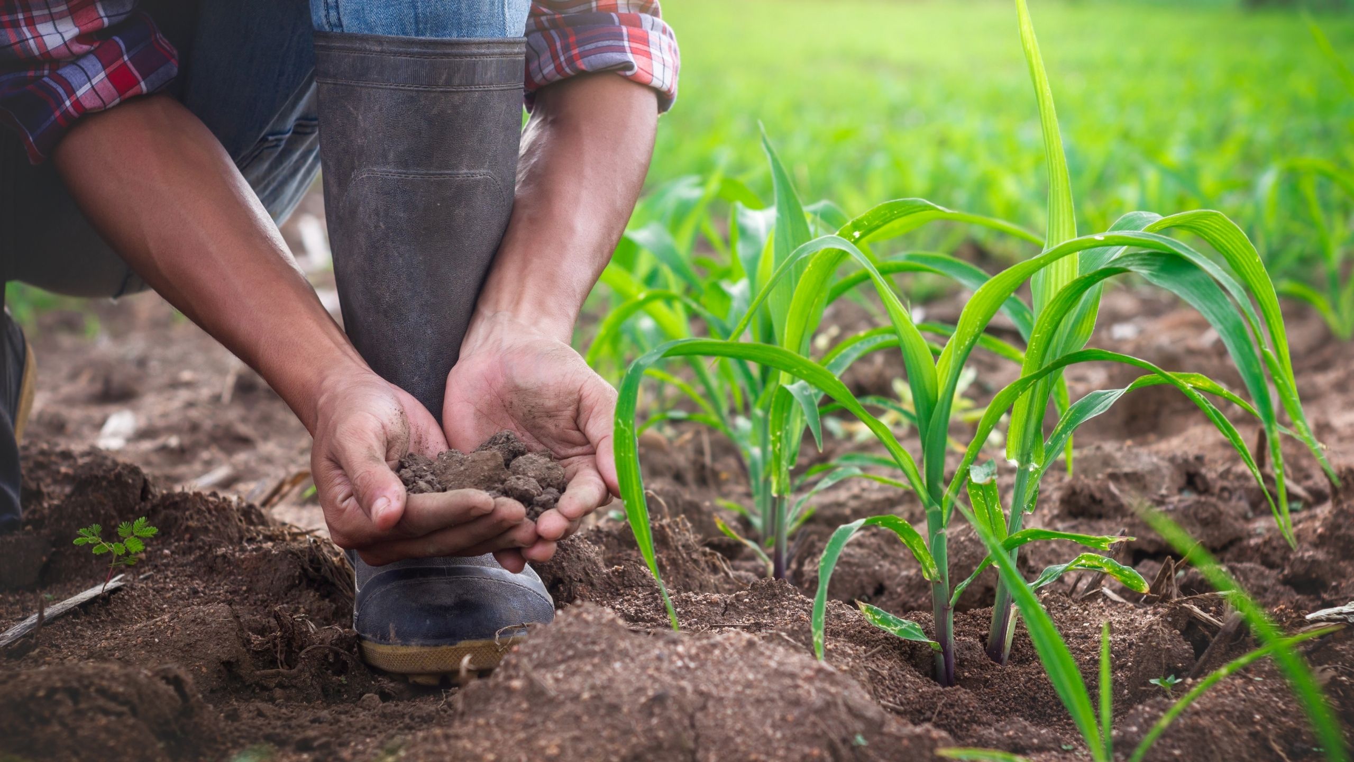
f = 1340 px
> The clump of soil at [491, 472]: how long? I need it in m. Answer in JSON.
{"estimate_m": 0.090}
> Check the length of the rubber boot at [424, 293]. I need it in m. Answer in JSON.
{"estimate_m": 0.380}
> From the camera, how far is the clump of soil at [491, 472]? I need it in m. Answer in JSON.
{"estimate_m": 0.714}
